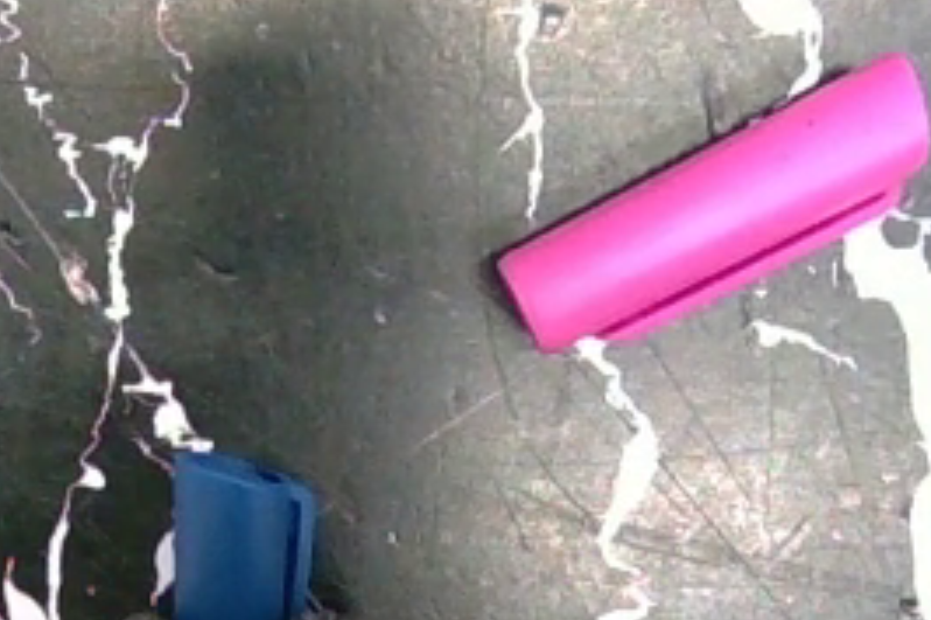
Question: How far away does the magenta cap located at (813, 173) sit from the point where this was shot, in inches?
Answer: Around 5.0 inches.

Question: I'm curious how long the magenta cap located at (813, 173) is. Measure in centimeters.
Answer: Approximately 4.1 centimeters.

